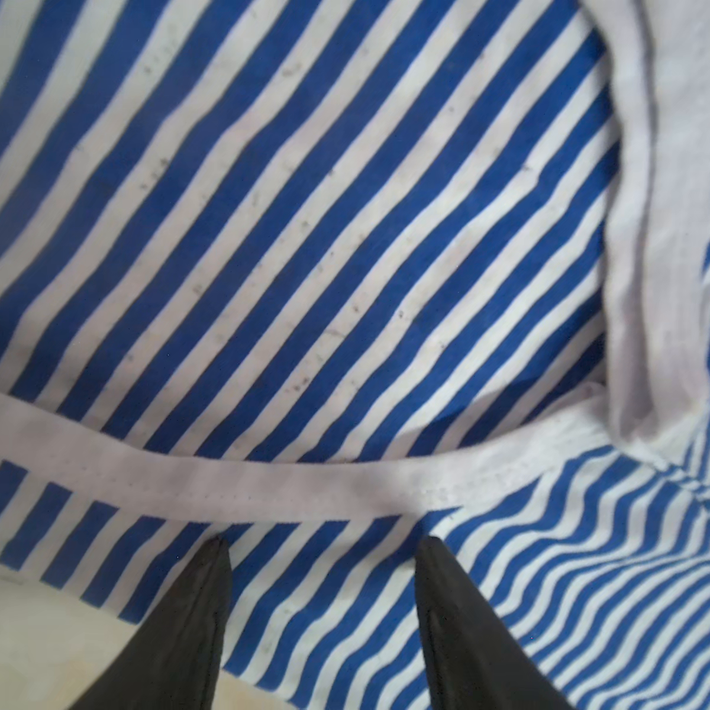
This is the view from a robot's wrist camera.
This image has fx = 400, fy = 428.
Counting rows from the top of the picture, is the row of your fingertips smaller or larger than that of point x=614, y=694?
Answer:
Smaller.
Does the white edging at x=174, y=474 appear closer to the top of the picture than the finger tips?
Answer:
Yes.
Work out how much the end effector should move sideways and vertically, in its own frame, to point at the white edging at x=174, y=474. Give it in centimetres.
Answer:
Left: 3.2 centimetres; up: 2.2 centimetres.
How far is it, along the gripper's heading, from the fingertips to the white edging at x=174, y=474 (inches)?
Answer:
About 0.3 inches.
